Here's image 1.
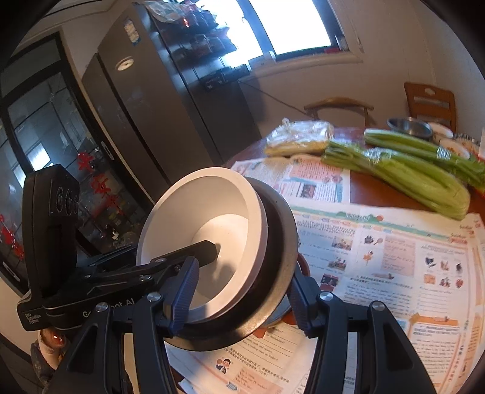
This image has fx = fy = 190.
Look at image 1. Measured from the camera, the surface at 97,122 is 108cm away.
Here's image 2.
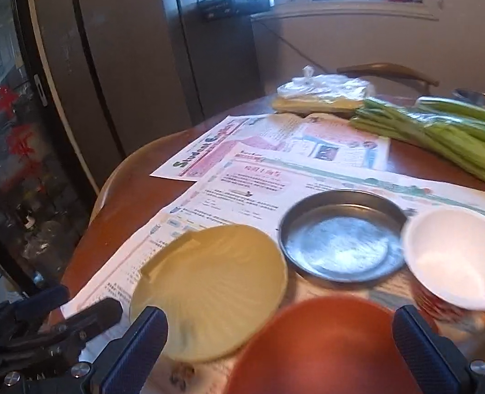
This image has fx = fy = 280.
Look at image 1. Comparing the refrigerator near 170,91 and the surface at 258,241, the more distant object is the refrigerator near 170,91.
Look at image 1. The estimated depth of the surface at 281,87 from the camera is 109cm.
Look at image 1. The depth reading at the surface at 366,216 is 28cm.
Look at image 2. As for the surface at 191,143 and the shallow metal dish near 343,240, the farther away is the surface at 191,143.
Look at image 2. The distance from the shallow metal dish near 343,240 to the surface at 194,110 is 86cm.
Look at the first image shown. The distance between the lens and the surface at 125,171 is 142cm.
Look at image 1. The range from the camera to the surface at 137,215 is 167cm.
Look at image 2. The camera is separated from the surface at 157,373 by 20cm.
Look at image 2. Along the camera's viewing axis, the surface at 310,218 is 31cm out.
